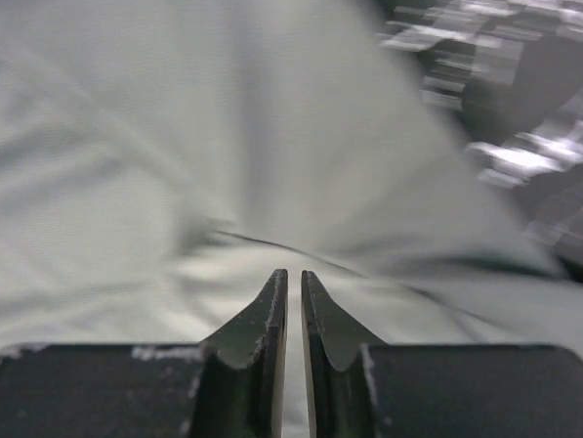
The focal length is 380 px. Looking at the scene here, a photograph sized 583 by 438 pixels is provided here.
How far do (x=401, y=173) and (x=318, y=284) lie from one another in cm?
8.4

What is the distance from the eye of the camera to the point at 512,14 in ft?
0.504

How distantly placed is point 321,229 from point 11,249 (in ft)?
0.558

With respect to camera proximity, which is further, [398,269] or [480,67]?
[398,269]

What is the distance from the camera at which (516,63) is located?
161 millimetres

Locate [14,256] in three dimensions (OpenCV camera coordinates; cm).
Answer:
(-15.3, 2.1, 21.1)

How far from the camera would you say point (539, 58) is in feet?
0.525

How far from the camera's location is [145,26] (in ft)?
0.528

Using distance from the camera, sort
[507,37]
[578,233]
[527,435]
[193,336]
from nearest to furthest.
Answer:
1. [527,435]
2. [507,37]
3. [578,233]
4. [193,336]

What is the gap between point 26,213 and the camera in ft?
0.655

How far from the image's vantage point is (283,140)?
0.178 metres

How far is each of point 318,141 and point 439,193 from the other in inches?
2.56

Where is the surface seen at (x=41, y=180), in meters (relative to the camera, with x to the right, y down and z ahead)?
(-0.125, -0.019, 0.191)

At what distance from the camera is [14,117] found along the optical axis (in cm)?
17.9

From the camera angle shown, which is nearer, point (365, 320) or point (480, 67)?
point (480, 67)

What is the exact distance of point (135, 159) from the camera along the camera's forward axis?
18.5cm

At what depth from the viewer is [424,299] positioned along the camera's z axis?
0.679 ft

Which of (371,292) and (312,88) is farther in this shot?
(371,292)

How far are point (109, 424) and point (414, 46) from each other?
171 mm

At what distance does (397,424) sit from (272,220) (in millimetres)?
166

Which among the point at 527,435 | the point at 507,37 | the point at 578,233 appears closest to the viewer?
the point at 527,435

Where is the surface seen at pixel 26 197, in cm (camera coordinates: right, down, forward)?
(-13.5, -1.1, 19.6)

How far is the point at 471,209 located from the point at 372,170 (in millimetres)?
55
